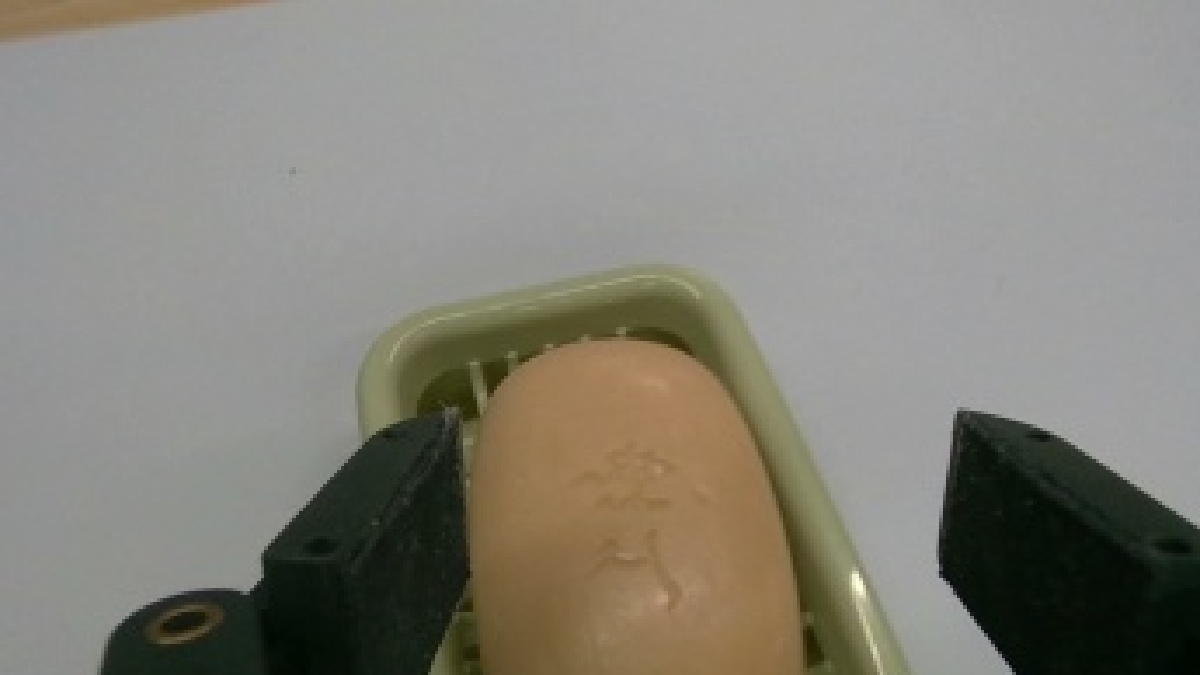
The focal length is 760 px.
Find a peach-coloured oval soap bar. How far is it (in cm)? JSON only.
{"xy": [634, 575], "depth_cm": 12.5}
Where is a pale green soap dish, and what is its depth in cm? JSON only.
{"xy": [440, 360], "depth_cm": 16.7}
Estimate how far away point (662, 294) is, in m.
0.17
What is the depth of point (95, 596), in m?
0.16
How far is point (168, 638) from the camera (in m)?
0.06
